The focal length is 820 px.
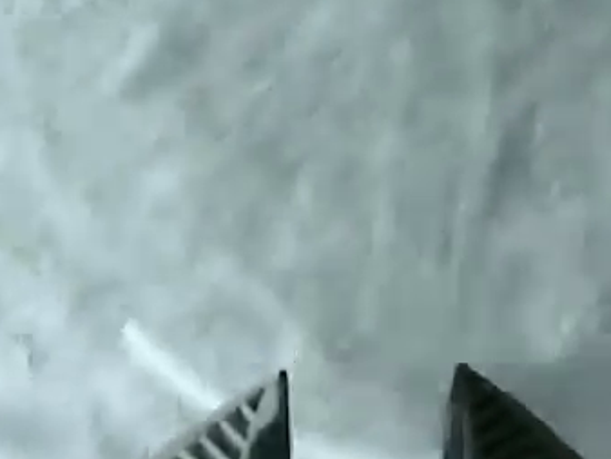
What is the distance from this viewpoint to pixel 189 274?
0.133 m

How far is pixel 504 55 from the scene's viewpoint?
11.8 cm

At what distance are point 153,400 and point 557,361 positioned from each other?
0.221 ft

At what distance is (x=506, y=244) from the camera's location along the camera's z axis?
0.124 meters

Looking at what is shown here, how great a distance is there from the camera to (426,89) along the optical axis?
0.121 m

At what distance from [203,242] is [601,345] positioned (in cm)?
6.5

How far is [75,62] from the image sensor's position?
5.01 inches

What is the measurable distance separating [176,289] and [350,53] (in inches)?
1.81

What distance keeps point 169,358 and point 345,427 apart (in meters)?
0.031

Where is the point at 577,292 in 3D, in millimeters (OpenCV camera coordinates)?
(43, 10, 125)

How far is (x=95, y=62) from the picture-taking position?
12.7 cm

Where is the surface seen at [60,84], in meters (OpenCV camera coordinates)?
(-0.036, -0.021, 0.128)

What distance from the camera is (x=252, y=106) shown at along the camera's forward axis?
125 mm

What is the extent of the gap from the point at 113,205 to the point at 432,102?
0.052m

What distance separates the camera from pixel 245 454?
10.9 cm

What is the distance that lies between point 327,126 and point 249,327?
0.114 feet

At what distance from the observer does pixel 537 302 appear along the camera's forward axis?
0.413ft

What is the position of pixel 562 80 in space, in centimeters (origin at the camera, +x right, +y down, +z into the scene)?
(3.7, -2.1, 11.8)
